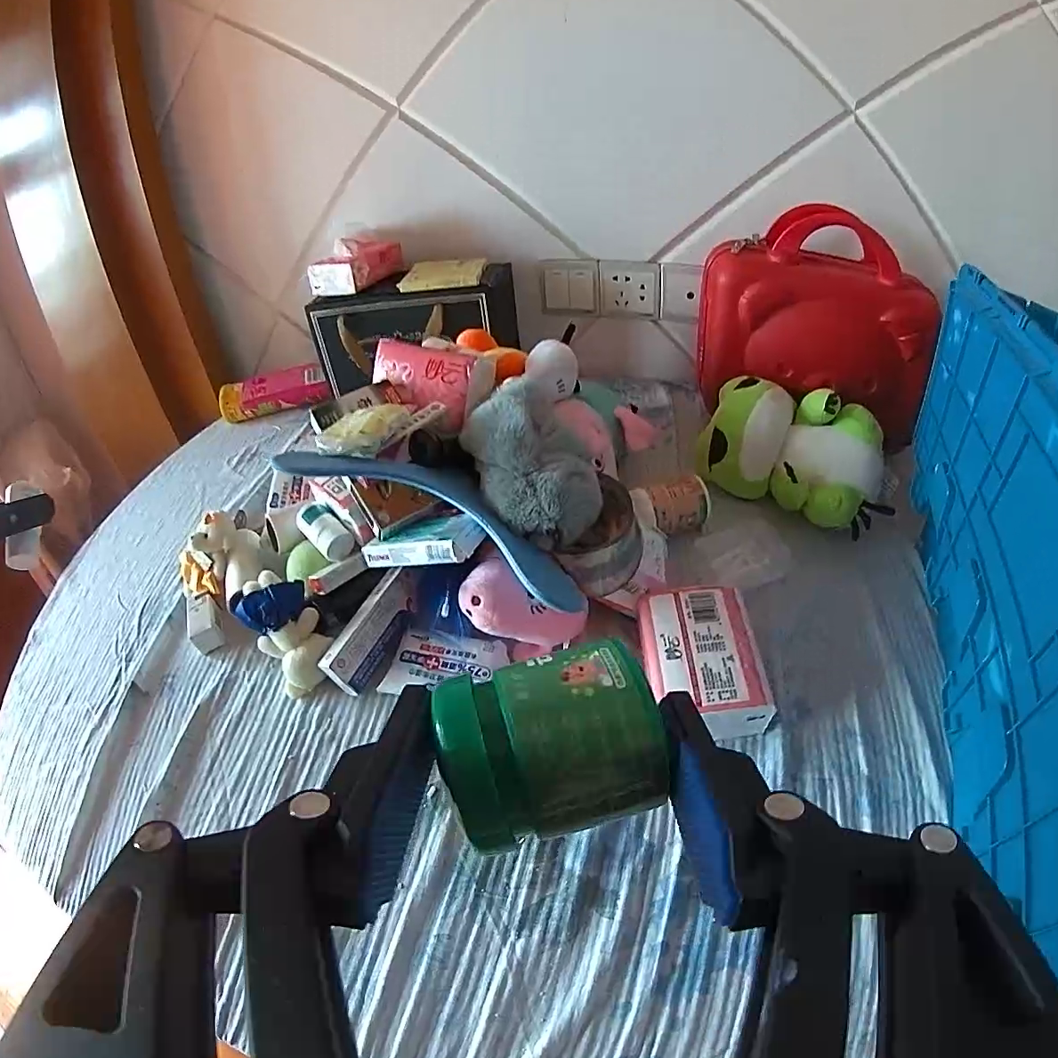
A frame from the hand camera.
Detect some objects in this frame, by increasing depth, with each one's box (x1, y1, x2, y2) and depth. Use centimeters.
1. pink and white box: [638, 586, 776, 741], 40.2 cm
2. pink pig plush toy: [457, 553, 587, 661], 40.6 cm
3. gray plush toy: [459, 377, 602, 550], 40.8 cm
4. pink tissue pack: [372, 338, 494, 435], 49.4 cm
5. green frog plush toy: [697, 377, 893, 540], 50.6 cm
6. red carrying case: [697, 204, 941, 450], 51.7 cm
7. pink pig plush toy: [524, 340, 659, 478], 57.9 cm
8. pink tissue pack: [307, 238, 404, 296], 61.9 cm
9. black box: [304, 263, 519, 396], 65.6 cm

